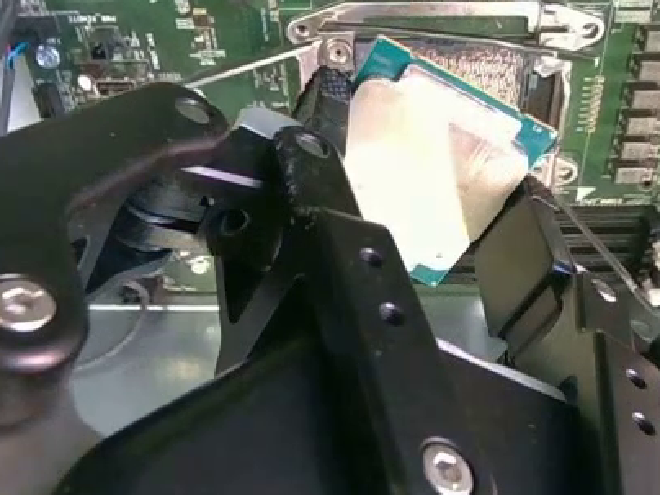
Which of point (590, 492) or point (521, 268) is the shorter distance from the camera?

point (590, 492)

What is the depth value of point (335, 138)? Report lengths in centimetres. Number only.

12.1

How far is point (566, 7) from me, looking through this camera? Report lengths in centimetres. Number only.

19.3

Point (541, 4) is less than 40 cm from camera, true? Reply YES or NO.

YES

Depth reading at point (75, 311)? Report lengths in centimetres. Number only.

6.6

How far does the camera sit from point (51, 156)? Report lengths in centimetres. Number only.

8.2

